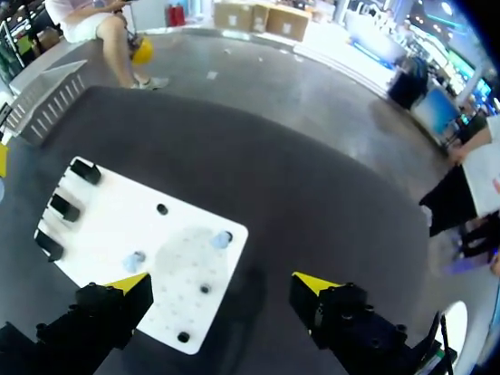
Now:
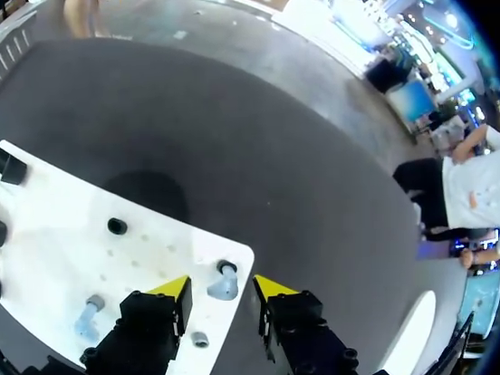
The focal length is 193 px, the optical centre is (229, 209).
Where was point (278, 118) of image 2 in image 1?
[272, 144]
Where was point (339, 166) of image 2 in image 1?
[324, 174]
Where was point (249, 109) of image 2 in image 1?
[250, 140]
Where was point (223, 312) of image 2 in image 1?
[223, 269]
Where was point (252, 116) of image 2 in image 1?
[252, 144]
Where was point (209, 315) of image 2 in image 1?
[213, 270]
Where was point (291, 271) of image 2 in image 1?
[278, 248]
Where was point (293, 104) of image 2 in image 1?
[285, 132]
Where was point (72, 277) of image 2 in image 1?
[126, 240]
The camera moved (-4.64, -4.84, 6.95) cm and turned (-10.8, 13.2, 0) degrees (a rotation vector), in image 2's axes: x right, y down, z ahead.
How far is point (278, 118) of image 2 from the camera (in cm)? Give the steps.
Match in image 1: (272, 144)
Lens distortion: too large to triangulate
Estimated depth ≈ 17.2 cm
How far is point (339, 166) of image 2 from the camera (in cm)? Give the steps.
Match in image 1: (324, 174)
Lens distortion: too large to triangulate
Estimated depth ≈ 18.4 cm
